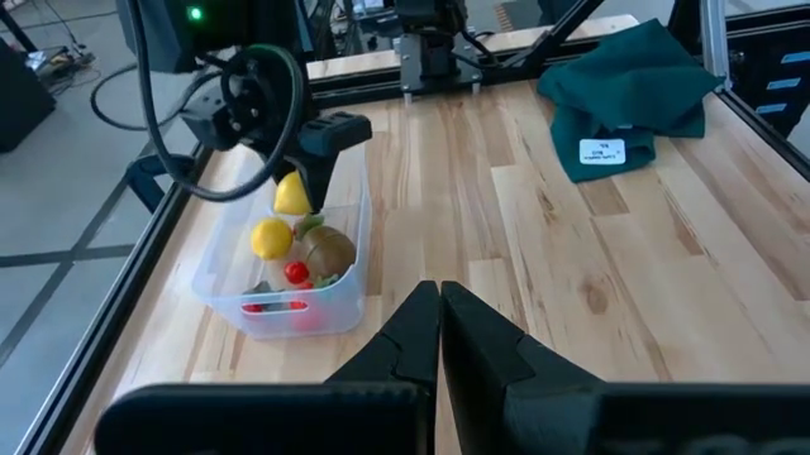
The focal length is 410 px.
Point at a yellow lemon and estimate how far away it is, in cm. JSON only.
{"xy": [271, 235], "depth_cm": 42.3}
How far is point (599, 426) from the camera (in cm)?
3.8
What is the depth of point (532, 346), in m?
0.070
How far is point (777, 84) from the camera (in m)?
0.656
